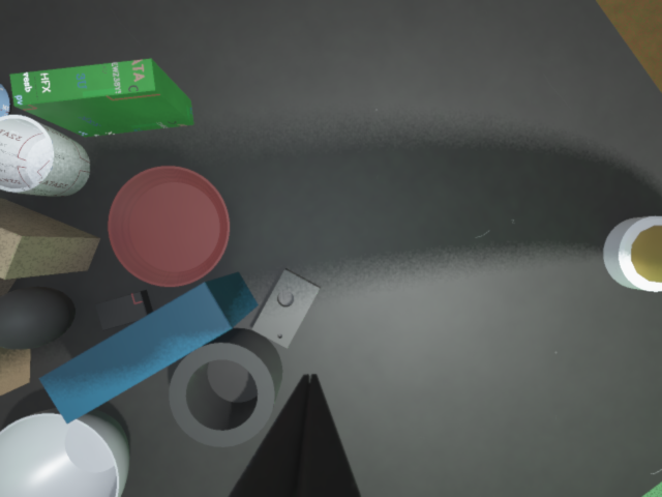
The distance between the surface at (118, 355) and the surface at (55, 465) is 0.228 meters.
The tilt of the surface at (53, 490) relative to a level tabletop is 50 deg.
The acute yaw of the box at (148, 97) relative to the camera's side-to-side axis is 7 deg.
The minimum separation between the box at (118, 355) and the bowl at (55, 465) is 0.026 meters.
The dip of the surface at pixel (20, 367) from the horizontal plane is 90 deg.
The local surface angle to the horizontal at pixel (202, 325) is 0 deg.
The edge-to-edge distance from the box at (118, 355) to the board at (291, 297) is 0.008 meters.
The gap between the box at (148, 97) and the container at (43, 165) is 0.007 meters.
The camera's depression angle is 89 deg.
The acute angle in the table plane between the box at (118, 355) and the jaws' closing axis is 28 deg.
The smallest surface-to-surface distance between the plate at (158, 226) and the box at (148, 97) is 0.051 meters.
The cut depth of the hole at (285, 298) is 0.009 meters.
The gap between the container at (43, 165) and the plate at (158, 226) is 0.050 meters.
